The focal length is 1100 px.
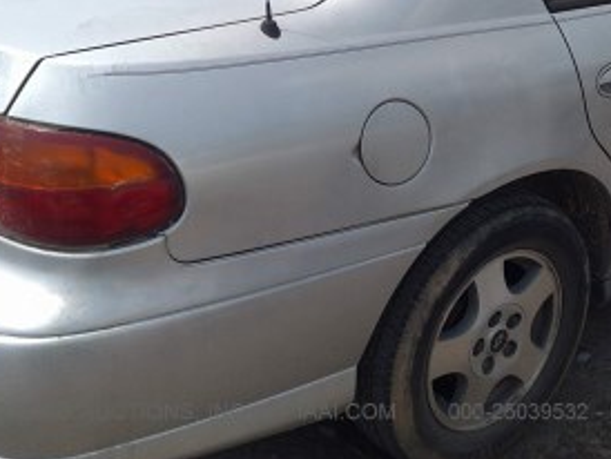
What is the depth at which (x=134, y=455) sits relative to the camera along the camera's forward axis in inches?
81.6

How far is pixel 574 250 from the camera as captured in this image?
8.49ft

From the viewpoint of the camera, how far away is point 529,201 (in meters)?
2.44

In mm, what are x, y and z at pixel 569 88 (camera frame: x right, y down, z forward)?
(590, -315, 2397)

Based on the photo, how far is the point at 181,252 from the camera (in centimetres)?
196

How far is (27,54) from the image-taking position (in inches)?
76.7

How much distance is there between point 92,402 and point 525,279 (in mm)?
1068

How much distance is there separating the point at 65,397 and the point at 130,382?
0.11m

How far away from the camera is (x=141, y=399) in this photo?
6.57ft

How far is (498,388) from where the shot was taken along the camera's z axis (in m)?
2.64

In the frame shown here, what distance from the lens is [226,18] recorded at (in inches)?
82.4

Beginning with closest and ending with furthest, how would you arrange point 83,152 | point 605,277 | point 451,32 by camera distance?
point 83,152
point 451,32
point 605,277

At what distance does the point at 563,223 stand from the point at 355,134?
27.3 inches

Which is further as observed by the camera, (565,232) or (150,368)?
(565,232)

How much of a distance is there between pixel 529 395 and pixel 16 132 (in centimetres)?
142

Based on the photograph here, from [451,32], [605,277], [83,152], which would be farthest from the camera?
[605,277]

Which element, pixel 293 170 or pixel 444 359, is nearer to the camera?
pixel 293 170

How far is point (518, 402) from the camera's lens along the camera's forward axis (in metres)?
2.67

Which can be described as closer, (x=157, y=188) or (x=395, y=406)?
(x=157, y=188)

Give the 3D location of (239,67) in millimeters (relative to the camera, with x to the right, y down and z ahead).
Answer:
(-117, -292, 1991)

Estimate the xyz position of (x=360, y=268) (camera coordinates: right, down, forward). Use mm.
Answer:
(108, 75, 2148)

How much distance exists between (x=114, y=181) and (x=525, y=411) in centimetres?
128

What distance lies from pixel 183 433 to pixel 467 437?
760mm
